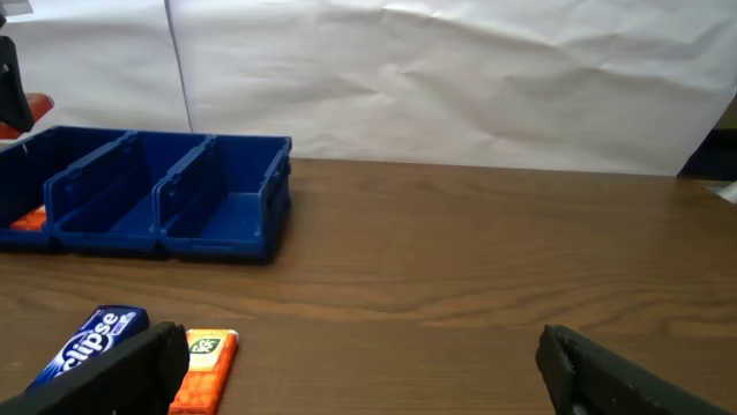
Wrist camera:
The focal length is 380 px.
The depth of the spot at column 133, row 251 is 0.36 m.
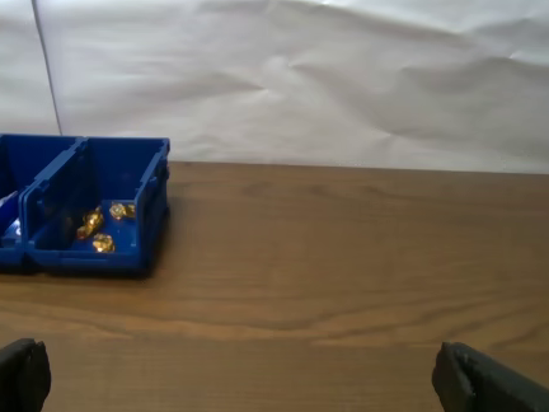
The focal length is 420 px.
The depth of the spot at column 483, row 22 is 0.52 m.
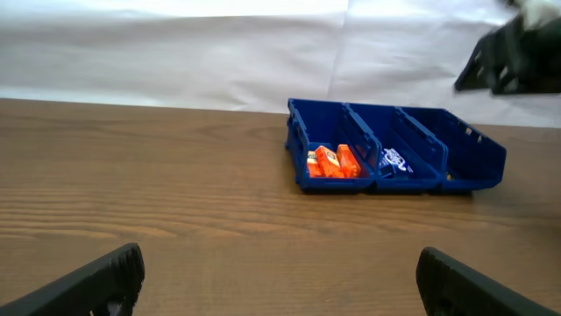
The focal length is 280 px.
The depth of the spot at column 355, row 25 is 0.56 m.
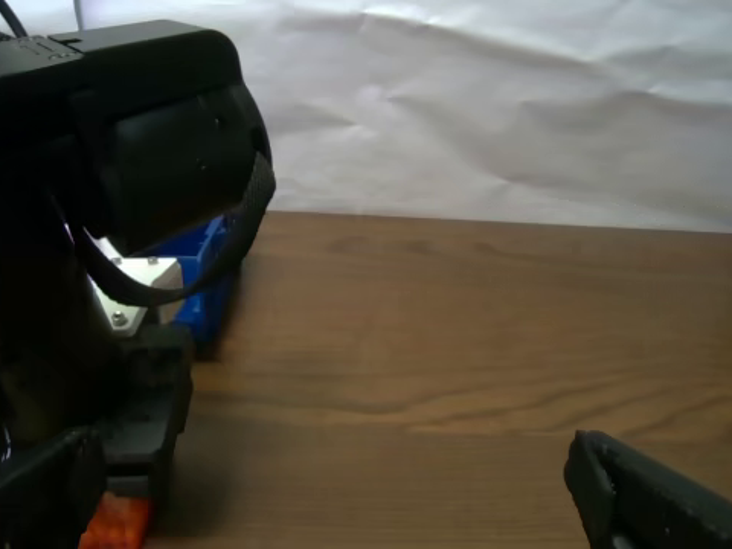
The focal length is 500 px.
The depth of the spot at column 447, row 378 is 0.36 m.
